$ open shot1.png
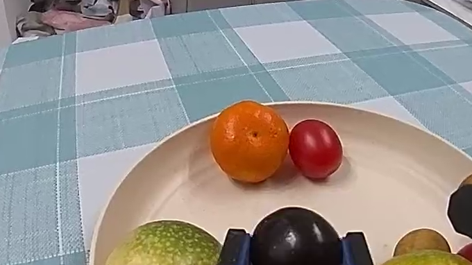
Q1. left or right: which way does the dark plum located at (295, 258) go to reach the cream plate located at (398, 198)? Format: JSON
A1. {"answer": "right"}

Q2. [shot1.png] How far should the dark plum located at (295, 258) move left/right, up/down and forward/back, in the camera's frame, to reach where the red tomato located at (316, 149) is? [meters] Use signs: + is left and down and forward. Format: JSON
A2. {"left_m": -0.013, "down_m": -0.028, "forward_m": 0.127}

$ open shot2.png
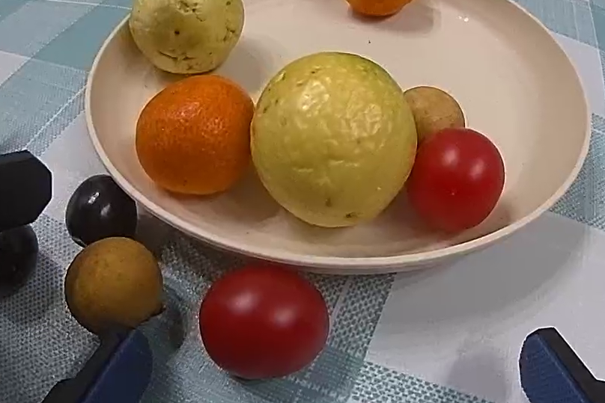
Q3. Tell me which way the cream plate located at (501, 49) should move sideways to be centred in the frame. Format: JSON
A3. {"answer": "left"}

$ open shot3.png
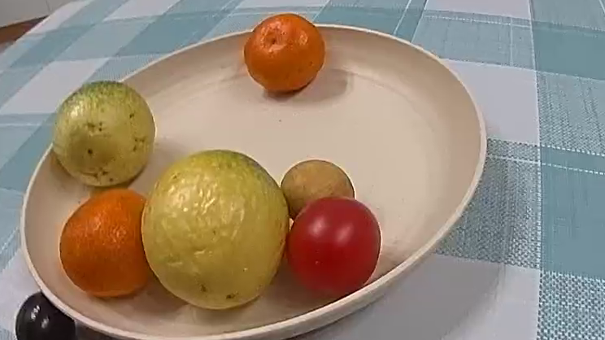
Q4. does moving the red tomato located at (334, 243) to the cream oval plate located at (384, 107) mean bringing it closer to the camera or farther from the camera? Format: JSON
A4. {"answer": "farther"}

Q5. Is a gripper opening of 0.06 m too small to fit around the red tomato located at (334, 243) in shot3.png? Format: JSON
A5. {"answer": false}

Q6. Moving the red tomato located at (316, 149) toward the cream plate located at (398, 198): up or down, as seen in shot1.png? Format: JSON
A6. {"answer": "down"}

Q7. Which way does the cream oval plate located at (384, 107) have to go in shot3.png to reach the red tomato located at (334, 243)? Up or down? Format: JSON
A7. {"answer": "down"}

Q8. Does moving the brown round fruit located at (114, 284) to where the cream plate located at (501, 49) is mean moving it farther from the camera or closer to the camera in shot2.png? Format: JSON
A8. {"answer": "farther"}

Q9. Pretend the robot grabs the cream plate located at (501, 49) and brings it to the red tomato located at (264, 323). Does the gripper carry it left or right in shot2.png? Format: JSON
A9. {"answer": "left"}

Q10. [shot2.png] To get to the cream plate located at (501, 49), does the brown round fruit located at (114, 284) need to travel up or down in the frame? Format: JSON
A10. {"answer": "up"}

